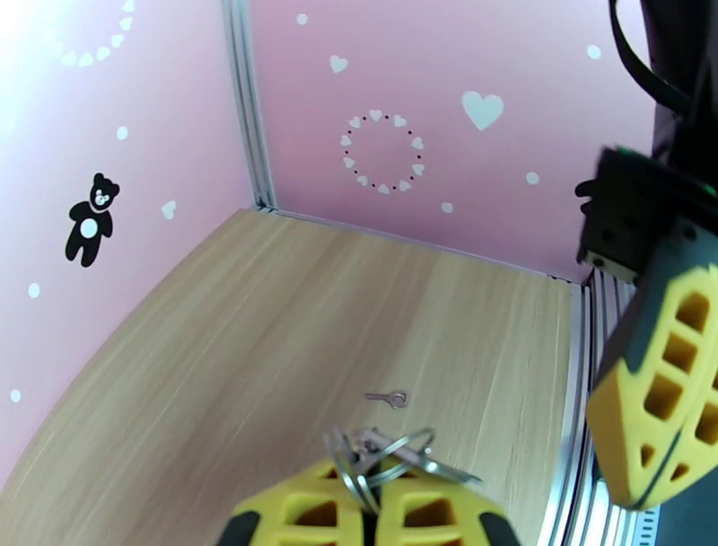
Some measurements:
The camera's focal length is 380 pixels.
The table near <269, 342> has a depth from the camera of 51.8 centimetres.
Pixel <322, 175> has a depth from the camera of 76.1 centimetres.
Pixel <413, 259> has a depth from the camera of 63.6 centimetres.
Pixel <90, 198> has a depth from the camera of 45.5 centimetres.
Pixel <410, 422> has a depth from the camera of 41.7 centimetres.
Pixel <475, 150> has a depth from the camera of 58.5 centimetres.
